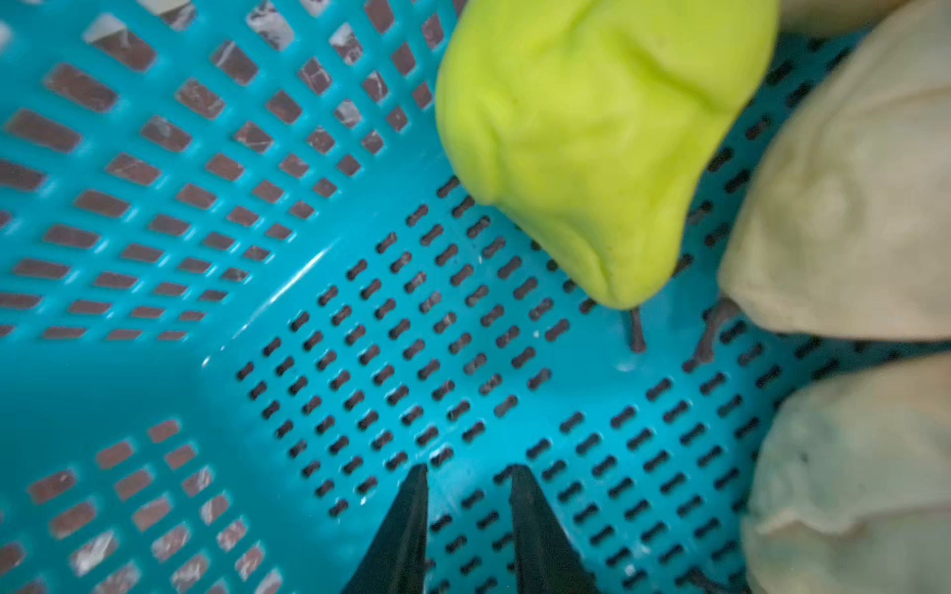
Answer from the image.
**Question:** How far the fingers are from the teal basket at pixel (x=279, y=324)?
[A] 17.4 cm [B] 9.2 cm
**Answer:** B

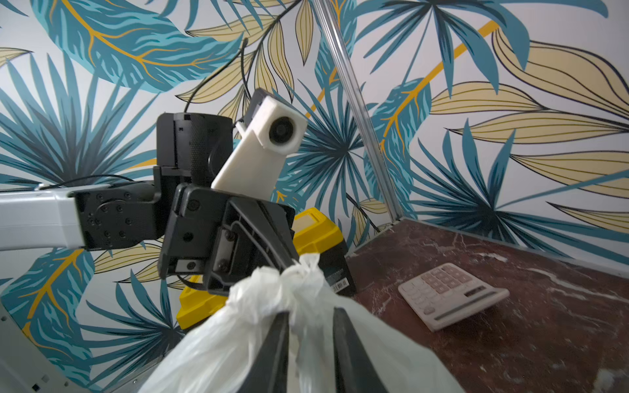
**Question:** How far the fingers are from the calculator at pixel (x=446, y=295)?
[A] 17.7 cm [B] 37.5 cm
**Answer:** B

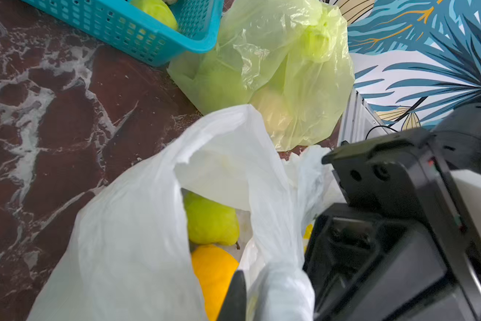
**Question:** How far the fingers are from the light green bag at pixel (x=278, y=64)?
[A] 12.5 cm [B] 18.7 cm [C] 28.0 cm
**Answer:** C

